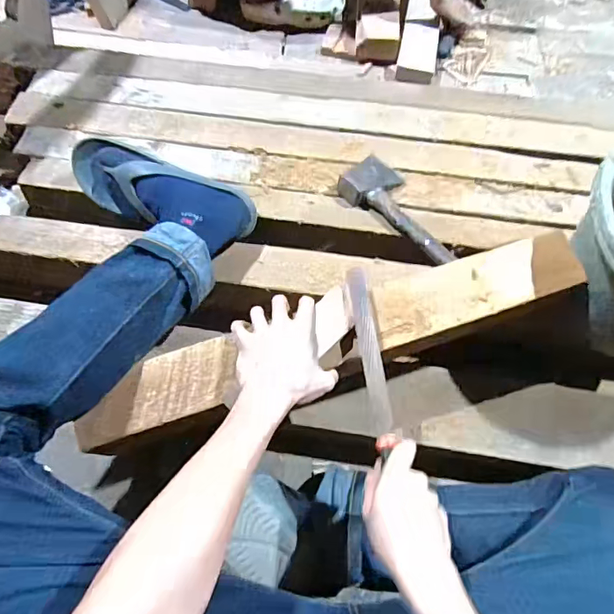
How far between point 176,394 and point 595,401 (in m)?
0.62

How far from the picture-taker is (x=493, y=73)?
125.6cm

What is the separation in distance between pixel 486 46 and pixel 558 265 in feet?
3.02

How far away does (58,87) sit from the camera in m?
0.93

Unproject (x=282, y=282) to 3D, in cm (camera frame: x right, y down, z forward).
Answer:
(-3.6, -3.7, 72.9)

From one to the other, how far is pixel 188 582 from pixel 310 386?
23.1 cm

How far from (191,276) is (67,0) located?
3.518 feet

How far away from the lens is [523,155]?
0.90 metres

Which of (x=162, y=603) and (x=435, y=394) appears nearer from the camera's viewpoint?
(x=162, y=603)

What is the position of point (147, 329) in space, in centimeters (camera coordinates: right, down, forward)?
(-18.8, 2.6, 57.4)

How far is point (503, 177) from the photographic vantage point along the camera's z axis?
2.844 feet

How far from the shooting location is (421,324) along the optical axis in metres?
0.60

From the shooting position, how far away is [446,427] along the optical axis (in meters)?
0.68

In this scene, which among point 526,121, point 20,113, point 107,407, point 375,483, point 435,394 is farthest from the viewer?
point 526,121

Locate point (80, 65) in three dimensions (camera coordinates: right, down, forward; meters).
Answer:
(-0.426, -0.456, 0.918)

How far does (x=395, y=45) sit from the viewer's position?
1197 mm

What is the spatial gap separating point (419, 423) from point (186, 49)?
101.7 cm

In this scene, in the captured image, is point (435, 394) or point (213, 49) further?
point (213, 49)

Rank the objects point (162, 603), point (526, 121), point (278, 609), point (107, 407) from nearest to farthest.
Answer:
point (162, 603) → point (278, 609) → point (107, 407) → point (526, 121)

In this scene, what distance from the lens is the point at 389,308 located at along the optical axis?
603 mm

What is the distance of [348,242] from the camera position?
2.607 feet

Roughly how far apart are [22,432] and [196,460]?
18.6 cm

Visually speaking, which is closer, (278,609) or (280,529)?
(278,609)
